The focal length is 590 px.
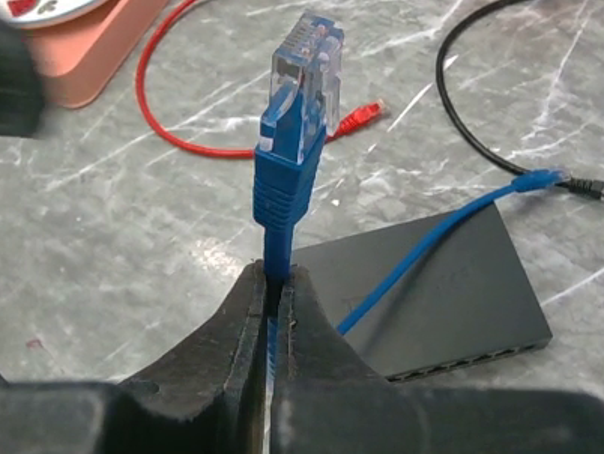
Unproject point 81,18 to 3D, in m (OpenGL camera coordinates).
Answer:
(-0.215, 0.203, -0.566)

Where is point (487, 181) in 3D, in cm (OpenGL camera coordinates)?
(13.9, 3.4, -44.3)

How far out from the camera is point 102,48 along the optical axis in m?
0.529

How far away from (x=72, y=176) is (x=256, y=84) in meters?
0.176

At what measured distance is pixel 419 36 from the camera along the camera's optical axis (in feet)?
1.707

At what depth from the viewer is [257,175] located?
111 mm

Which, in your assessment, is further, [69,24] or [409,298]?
[69,24]

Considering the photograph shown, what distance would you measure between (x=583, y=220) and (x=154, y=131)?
1.146 feet

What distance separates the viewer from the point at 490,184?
1.450 feet

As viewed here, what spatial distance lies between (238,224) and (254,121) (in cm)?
10.0

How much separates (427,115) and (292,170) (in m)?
0.393

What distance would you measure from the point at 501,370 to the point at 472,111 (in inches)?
8.17

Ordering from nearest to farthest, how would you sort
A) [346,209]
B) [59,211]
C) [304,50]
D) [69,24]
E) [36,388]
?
[36,388] < [304,50] < [346,209] < [59,211] < [69,24]

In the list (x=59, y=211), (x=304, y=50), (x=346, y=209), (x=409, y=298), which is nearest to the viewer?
(x=304, y=50)

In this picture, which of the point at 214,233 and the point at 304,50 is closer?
the point at 304,50

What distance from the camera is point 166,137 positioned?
0.501m

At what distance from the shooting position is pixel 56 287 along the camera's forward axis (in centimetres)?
45.1

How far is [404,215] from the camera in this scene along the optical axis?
439 mm

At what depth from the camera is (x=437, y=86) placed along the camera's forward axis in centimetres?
48.9

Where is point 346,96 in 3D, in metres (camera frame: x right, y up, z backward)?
(0.038, 0.111, -0.500)

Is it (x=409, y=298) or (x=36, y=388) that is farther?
(x=409, y=298)

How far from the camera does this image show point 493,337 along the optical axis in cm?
36.4

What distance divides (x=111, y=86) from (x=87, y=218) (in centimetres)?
14.0
